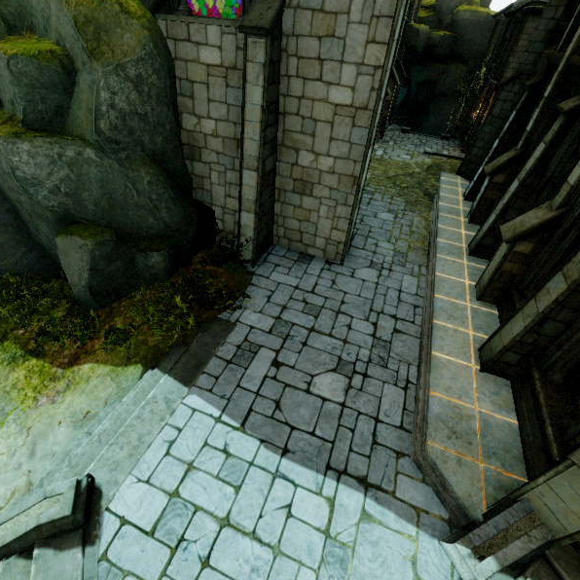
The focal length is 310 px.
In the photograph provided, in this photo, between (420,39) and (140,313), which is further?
(420,39)

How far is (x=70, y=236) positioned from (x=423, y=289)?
949 centimetres

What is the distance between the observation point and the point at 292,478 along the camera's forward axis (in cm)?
551

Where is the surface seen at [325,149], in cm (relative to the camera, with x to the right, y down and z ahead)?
(97, -380, 832)

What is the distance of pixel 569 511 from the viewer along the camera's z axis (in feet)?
13.8

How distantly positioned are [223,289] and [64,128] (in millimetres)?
5093

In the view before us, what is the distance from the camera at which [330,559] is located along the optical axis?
15.6ft

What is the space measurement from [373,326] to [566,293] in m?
4.02

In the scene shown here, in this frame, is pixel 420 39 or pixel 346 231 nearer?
pixel 346 231

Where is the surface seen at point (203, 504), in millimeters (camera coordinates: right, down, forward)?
(-1393, 3475, 5137)

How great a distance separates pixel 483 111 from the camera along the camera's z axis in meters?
25.2

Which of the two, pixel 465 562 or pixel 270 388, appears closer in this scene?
pixel 465 562

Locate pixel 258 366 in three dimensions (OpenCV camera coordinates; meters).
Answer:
(-0.72, 1.74, 7.15)

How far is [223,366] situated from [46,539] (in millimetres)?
3710

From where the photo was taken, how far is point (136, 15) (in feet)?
20.3

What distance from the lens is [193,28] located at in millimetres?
7333

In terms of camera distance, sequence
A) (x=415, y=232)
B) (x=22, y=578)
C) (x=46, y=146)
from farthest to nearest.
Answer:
(x=415, y=232)
(x=46, y=146)
(x=22, y=578)

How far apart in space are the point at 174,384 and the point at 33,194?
5.17m

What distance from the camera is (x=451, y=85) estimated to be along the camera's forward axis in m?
32.7

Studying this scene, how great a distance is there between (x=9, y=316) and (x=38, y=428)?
121 inches

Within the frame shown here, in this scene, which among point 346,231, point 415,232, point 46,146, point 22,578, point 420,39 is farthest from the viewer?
point 420,39

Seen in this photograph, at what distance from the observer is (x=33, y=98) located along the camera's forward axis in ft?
20.9

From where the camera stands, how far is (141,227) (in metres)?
7.99
